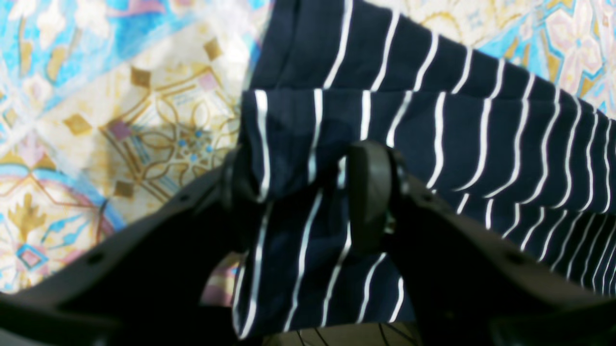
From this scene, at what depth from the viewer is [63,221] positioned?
0.119m

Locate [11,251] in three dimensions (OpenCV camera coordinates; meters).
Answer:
(-0.138, 0.035, 0.117)

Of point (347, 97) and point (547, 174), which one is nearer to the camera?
point (347, 97)

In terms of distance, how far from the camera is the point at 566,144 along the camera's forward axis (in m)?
0.193

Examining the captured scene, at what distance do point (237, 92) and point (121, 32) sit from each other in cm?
5.3

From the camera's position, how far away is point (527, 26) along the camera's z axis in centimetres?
17.0

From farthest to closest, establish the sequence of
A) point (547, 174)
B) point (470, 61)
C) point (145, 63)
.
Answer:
point (547, 174), point (470, 61), point (145, 63)

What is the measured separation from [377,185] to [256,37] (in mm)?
94

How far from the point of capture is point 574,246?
0.225 metres

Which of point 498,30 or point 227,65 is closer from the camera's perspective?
point 227,65

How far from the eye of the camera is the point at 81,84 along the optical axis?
4.35 inches

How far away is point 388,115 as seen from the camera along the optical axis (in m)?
0.133

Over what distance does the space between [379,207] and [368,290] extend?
0.088 metres

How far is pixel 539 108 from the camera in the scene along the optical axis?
179 mm

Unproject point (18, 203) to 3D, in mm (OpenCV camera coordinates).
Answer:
(-131, 12, 114)

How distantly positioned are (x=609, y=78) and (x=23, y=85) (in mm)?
379

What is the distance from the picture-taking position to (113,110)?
11.6 centimetres

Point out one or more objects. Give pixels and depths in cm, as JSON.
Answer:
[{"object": "T-shirt", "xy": [481, 134], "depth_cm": 15.2}]
